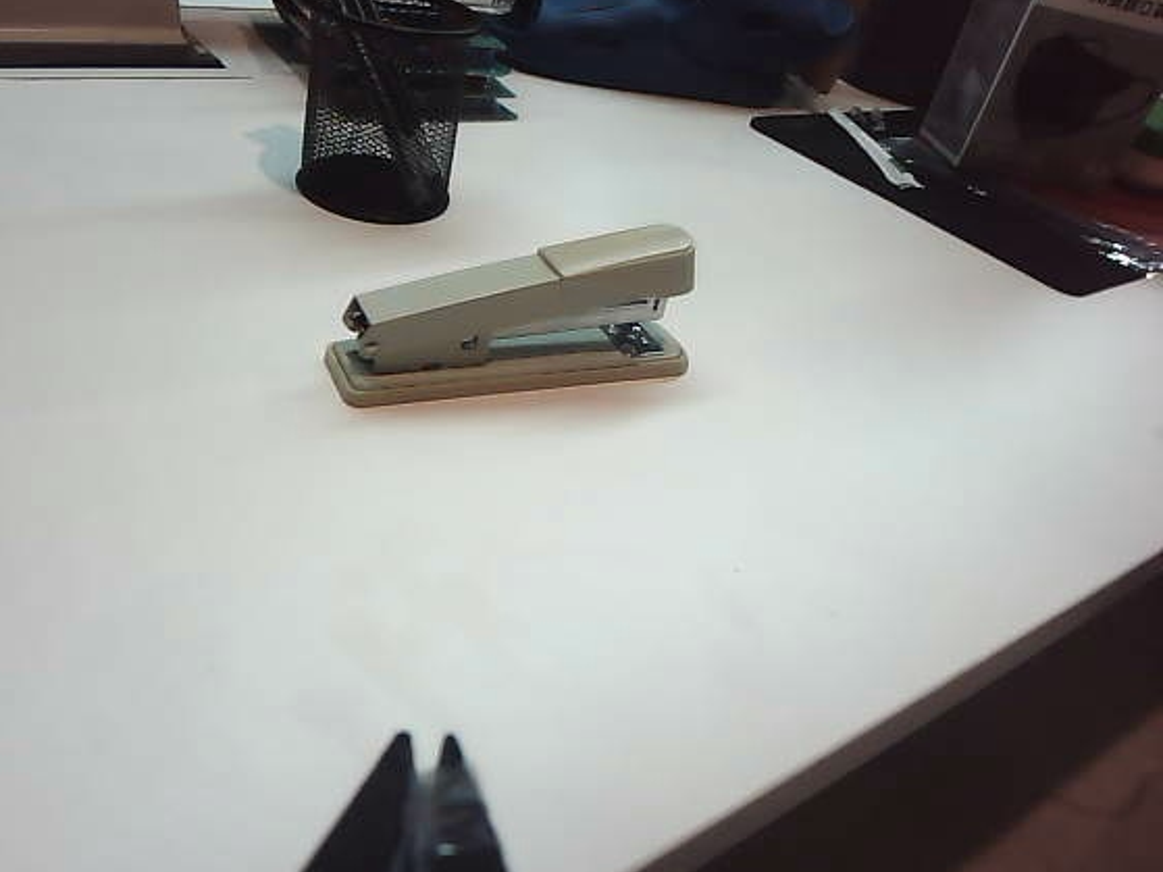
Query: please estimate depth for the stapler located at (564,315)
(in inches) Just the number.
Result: 14.9
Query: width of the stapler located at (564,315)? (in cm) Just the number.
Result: 5.2
